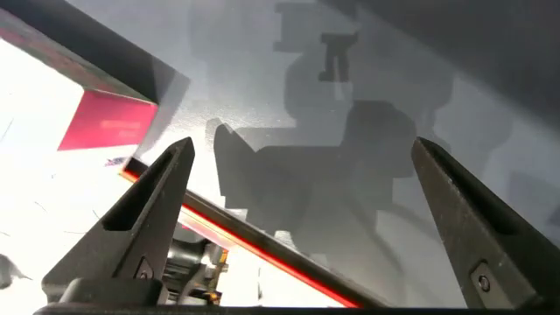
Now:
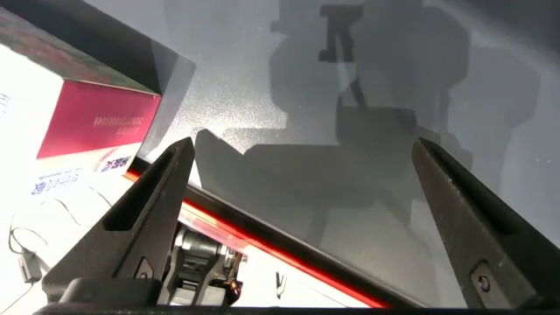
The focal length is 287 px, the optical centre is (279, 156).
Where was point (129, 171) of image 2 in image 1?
[126, 170]
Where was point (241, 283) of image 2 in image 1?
[220, 294]
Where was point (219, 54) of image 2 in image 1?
[211, 73]
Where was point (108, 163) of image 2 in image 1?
[109, 161]
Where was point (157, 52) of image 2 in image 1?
[156, 67]
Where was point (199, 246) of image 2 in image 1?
[181, 255]
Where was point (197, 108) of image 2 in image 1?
[189, 117]
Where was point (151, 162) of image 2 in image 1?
[148, 162]
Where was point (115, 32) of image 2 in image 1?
[122, 49]
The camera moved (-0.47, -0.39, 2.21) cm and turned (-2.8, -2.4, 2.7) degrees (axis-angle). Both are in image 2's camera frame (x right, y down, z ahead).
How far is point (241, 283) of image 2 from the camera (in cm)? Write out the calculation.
Same point in image 1: (220, 294)
Lens distortion: small
Corrected for the turn = (220, 294) rotated by (2.8, 2.4, -2.7) degrees = (240, 278)
Shift in y = 278 - 283 = -5 px, too small to triangulate
Depth by eye: about 87.2 cm
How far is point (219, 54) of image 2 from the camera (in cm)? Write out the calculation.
Same point in image 1: (211, 73)
Lens distortion: small
Corrected for the turn = (211, 73) rotated by (2.8, 2.4, -2.7) degrees = (218, 61)
Shift in y = 61 - 54 = 7 px, too small to triangulate
Depth by eye: about 13.6 cm
